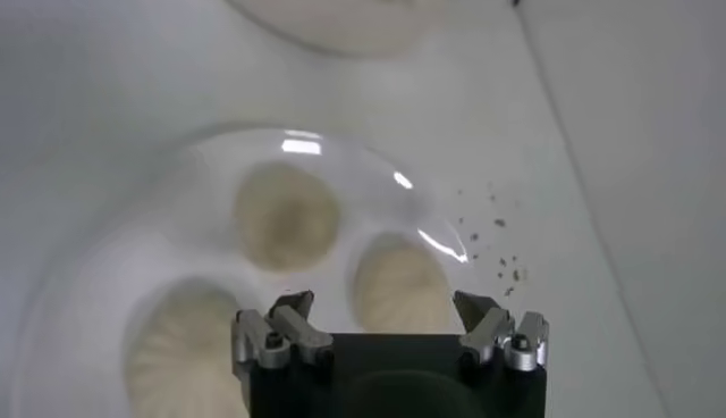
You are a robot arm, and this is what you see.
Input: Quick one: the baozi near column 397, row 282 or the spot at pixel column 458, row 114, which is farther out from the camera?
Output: spot at pixel column 458, row 114
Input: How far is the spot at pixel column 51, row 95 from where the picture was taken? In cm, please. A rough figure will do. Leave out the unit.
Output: 25
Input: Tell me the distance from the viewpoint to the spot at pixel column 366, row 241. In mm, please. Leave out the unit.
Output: 303
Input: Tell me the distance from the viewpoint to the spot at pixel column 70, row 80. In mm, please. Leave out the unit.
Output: 256
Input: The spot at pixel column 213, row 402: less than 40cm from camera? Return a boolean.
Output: true
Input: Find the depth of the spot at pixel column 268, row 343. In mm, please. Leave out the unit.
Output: 146
